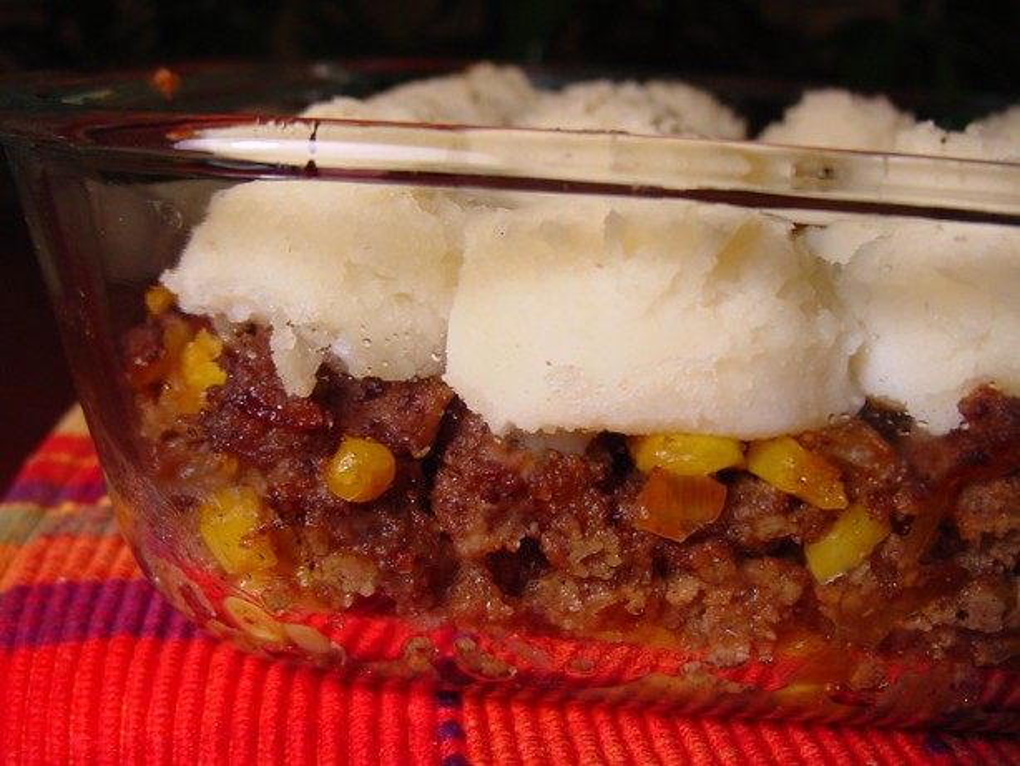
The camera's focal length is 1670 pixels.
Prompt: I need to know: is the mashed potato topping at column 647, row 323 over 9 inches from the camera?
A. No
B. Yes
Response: A

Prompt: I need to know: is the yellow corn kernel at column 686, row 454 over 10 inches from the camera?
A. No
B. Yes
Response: A

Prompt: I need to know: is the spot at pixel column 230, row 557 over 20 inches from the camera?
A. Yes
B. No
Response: B

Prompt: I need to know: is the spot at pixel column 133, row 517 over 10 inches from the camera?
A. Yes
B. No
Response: B

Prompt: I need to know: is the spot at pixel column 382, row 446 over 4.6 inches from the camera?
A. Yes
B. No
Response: A

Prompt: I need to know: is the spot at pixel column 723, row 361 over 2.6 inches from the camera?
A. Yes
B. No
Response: A

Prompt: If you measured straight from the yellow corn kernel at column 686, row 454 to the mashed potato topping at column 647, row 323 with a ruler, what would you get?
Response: 0.5 inches

